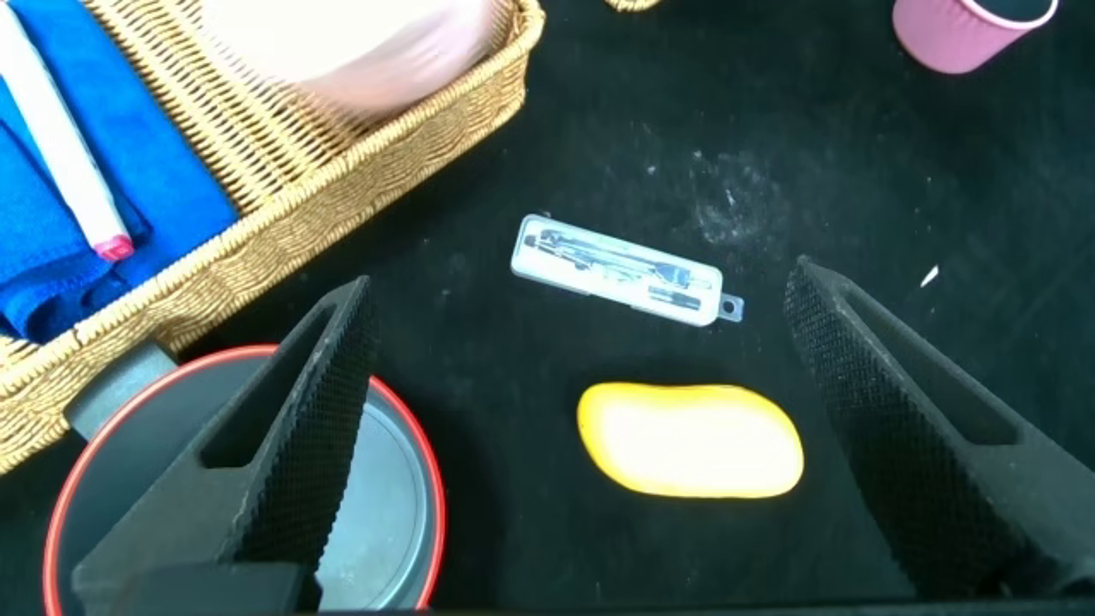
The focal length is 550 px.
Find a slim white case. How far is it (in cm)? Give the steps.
Location: (568, 257)
Endpoints: (518, 242), (741, 308)
Apparent size = √((741 − 518)² + (308 − 242)²) = 233 px
True size ≈ 14.4 cm
Distance from the camera = focal length × true size ÷ apparent size = 550 × 14.4 ÷ 233 = 34.0 cm
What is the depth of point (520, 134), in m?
0.352
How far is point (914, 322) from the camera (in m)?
0.360
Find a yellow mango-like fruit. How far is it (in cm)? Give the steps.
Location: (697, 442)
Endpoints: (581, 439), (799, 443)
Apparent size = √((799 − 581)² + (443 − 439)²) = 218 px
True size ≈ 11.2 cm
Distance from the camera = focal length × true size ÷ apparent size = 550 × 11.2 ÷ 218 = 28.3 cm
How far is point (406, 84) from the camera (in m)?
0.259
